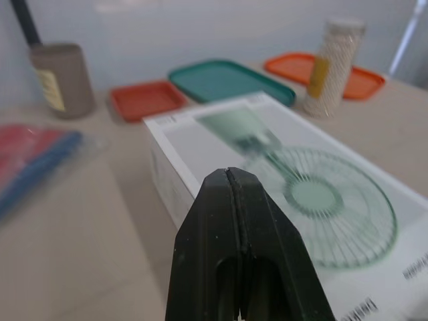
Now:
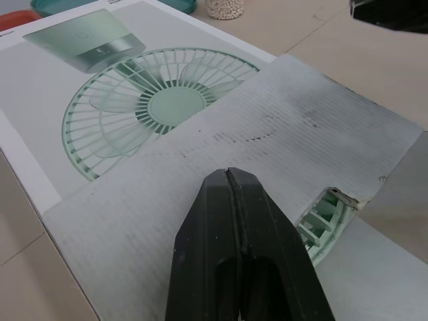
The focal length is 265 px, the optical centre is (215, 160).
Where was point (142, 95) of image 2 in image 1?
[286, 182]
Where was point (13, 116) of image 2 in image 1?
[200, 178]
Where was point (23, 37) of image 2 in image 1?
[195, 120]
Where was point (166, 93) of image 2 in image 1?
[304, 185]
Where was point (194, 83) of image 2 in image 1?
[324, 181]
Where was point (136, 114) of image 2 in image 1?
[284, 195]
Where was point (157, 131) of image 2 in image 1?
[301, 213]
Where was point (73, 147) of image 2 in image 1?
hidden
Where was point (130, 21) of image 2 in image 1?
[267, 120]
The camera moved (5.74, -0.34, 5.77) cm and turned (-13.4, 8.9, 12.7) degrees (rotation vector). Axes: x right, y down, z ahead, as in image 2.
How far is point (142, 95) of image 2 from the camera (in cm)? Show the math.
Match in image 1: (286, 182)
Lens distortion: small
Corrected for the turn = (286, 182) rotated by (13.4, -8.9, -12.7) degrees = (240, 109)
Parallax in x = 240 - 142 = 98 px
Pixels from centre = 240 - 215 = 25 px
Depth = (focal length * move right - pixels from centre * move ahead) / parallax = (265 * 5.74 - 25 * 5.77) / 98 = (1521.1 - 144.25) / 98 = 1376.85 / 98 = 14.0 cm
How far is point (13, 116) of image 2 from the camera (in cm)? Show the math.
Match in image 1: (200, 178)
Lens distortion: small
Corrected for the turn = (200, 178) rotated by (13.4, -8.9, -12.7) degrees = (155, 123)
Parallax in x = 155 - 13 = 142 px
Pixels from centre = 155 - 215 = -60 px
Depth = (focal length * move right - pixels from centre * move ahead) / parallax = (265 * 5.74 - (-60) * 5.77) / 142 = (1521.1 - (-346.2)) / 142 = 1867.3 / 142 = 13.2 cm
